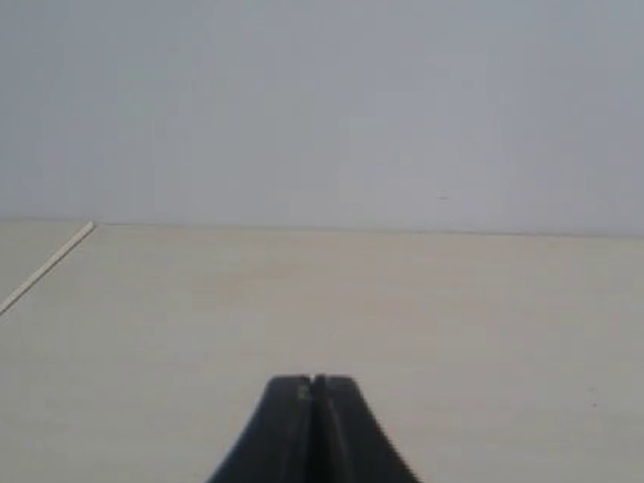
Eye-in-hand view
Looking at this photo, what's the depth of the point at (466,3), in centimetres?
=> About 59.1 cm.
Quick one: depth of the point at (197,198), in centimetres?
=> The point at (197,198) sits about 71.5 cm away.
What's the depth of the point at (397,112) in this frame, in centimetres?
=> I'd say 64.3 cm.
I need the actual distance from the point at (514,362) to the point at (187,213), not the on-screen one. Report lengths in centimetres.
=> Around 35.5 cm, point to point.
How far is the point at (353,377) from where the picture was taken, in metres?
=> Its depth is about 0.493 m.
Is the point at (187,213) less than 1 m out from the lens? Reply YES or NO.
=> YES
